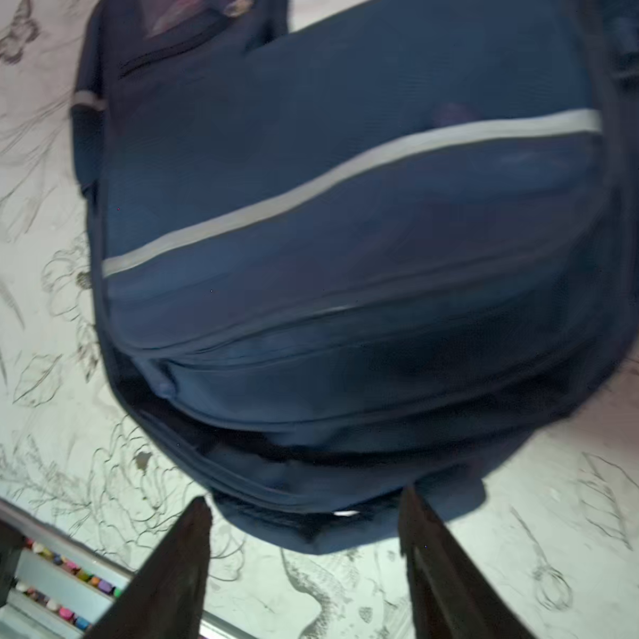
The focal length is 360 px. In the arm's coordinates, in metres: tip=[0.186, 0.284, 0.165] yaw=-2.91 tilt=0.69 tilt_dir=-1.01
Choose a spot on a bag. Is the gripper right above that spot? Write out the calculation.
Bag: at (371, 194)
Where the gripper would land: (343, 457)
Error right in the image ≈ 0.021 m
Error up in the image ≈ 0.105 m
Image right, in the arm's axes = (cos(yaw), sin(yaw)) = (cos(-2.91), sin(-2.91)) = (-0.973, -0.230)
Image up, in the arm's axes = (-sin(yaw), cos(yaw)) = (0.230, -0.973)
Move = error right · image right + error up · image up = 0.021 · (-0.973, -0.230) + 0.105 · (0.230, -0.973) = (0.004, -0.107) m
Target = tip + move = (0.186, 0.284) + (0.004, -0.107) = (0.190, 0.177) m
Distance to move = √(0.004² + (-0.107)²) = 0.107 m
Lined up (within 0.02 m)? 0.107 ≥ 0.02, so no
